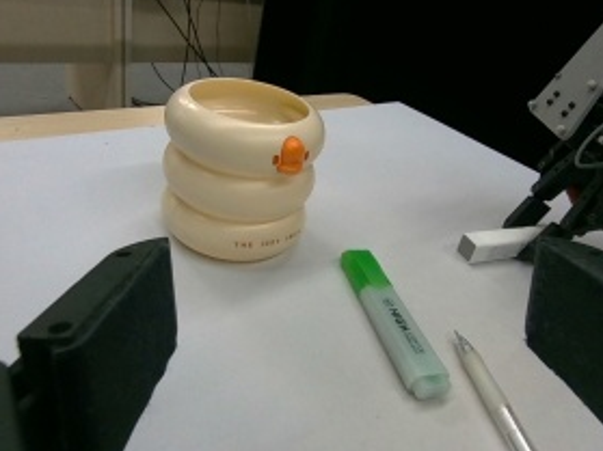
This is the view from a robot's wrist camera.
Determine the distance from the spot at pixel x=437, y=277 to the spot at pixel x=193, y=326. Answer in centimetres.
18.9
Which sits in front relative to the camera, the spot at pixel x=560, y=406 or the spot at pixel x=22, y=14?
spot at pixel x=560, y=406
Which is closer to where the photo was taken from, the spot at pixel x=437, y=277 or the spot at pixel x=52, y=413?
spot at pixel x=52, y=413
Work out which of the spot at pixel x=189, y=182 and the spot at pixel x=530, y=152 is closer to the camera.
spot at pixel x=189, y=182
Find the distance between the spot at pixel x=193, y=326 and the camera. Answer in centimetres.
26.6
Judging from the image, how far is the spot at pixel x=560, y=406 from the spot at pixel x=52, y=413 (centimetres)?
28.8
